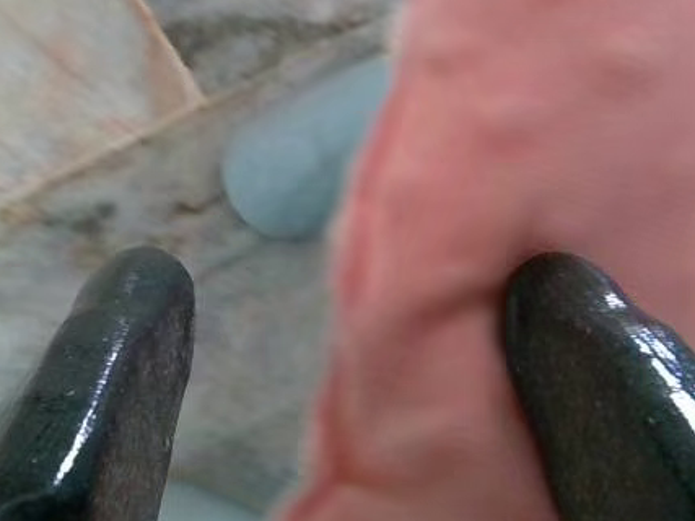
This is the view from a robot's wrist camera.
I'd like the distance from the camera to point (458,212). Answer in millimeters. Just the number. 98
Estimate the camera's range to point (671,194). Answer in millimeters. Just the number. 104
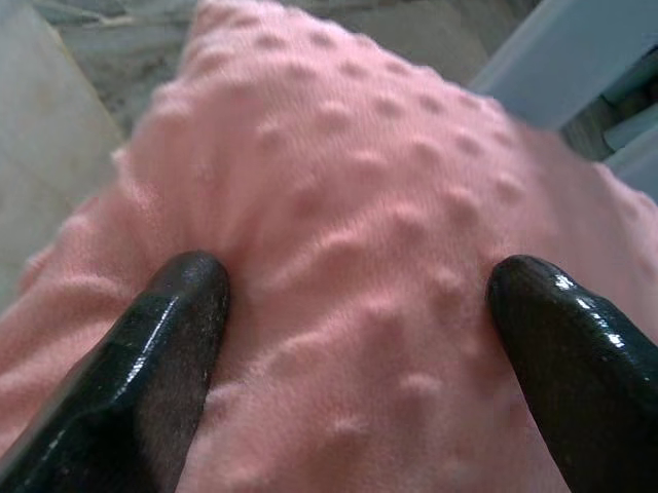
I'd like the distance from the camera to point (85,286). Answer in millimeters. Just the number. 95
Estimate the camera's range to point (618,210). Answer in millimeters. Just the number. 149
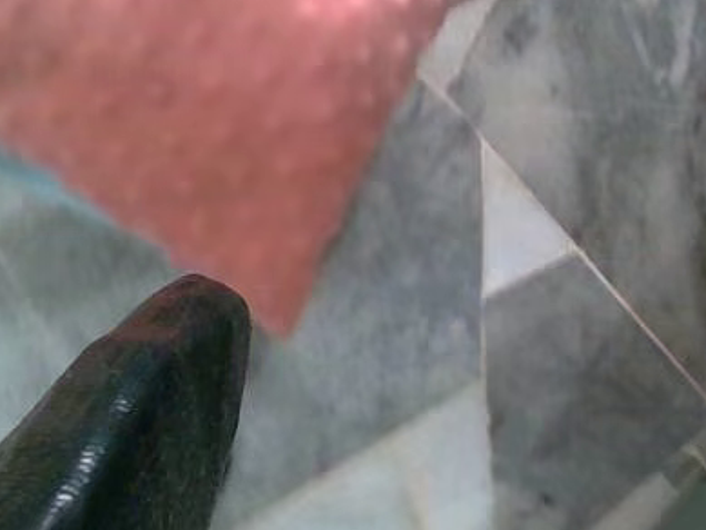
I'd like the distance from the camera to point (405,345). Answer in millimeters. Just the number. 670
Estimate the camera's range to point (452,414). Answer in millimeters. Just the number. 672
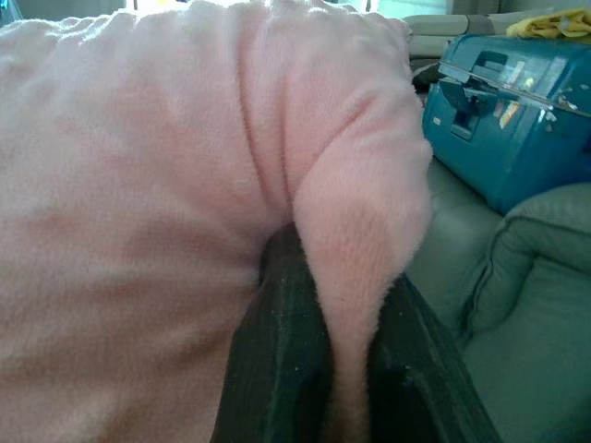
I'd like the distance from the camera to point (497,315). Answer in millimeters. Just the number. 559
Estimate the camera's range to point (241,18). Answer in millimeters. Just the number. 114
